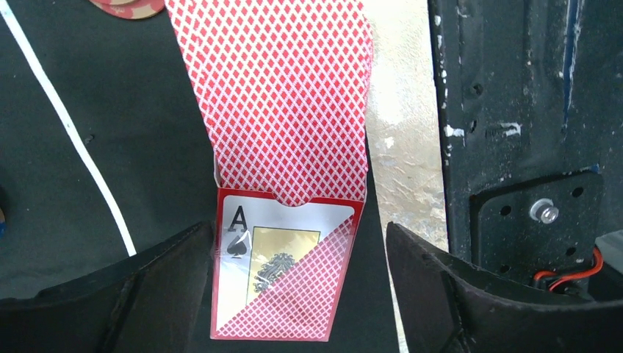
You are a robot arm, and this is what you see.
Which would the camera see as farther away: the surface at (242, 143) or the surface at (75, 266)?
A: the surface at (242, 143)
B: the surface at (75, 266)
B: the surface at (75, 266)
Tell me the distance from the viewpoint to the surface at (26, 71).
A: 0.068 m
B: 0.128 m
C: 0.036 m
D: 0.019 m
B: 0.128 m
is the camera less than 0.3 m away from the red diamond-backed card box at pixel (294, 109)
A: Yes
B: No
A: Yes
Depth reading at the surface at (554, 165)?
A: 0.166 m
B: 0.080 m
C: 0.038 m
A: 0.166 m
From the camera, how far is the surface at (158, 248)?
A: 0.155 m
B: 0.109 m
B: 0.109 m
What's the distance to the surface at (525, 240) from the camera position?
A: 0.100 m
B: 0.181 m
B: 0.181 m
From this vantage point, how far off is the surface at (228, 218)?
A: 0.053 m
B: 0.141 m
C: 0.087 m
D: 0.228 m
B: 0.141 m
